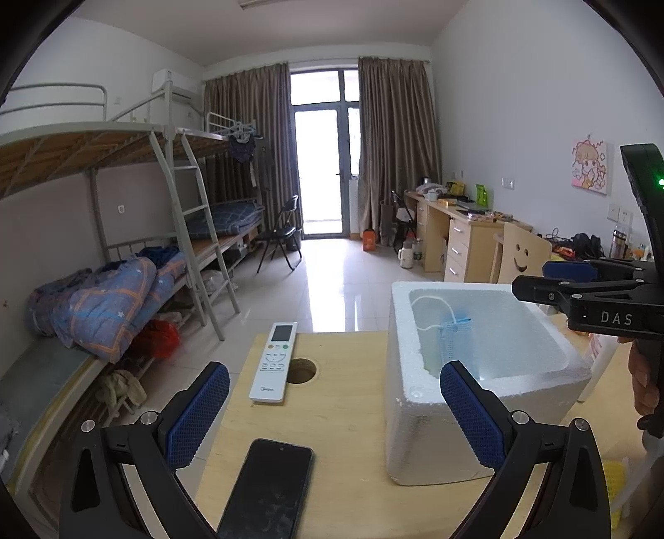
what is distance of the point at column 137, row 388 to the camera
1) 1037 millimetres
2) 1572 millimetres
1)
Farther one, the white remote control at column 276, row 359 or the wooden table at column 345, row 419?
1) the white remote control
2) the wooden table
1)
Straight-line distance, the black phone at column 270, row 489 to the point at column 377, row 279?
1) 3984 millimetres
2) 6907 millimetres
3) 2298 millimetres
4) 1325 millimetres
3)
